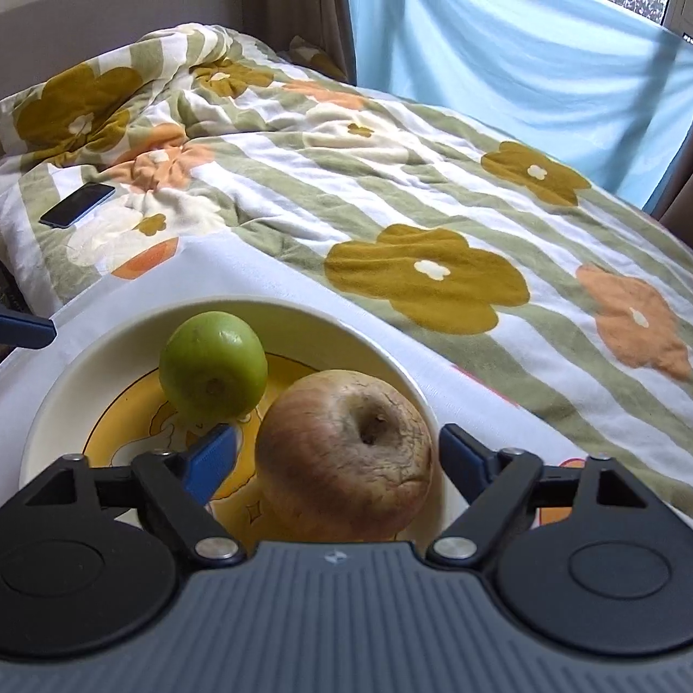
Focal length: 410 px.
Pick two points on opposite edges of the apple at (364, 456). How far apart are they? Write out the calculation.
Actual size ≈ 6.7 cm
Edges: (255, 456), (431, 456)
Apparent size = 431 − 255 = 176 px
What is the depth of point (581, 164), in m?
1.102
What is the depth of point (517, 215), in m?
0.717
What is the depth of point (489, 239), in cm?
64.5
